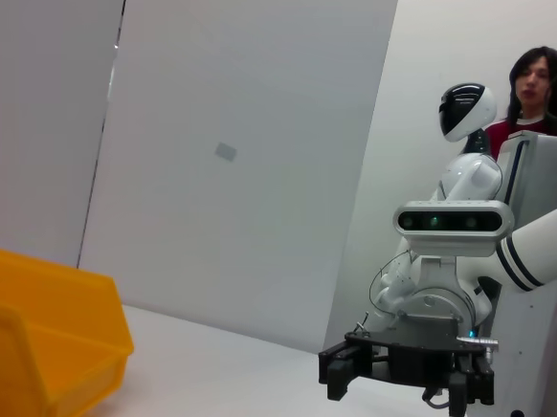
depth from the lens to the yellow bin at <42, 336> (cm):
55.7
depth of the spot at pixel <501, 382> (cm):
202.0
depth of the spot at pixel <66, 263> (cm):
88.9
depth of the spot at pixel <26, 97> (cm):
71.3
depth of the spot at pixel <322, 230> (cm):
86.1
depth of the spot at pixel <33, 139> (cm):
74.6
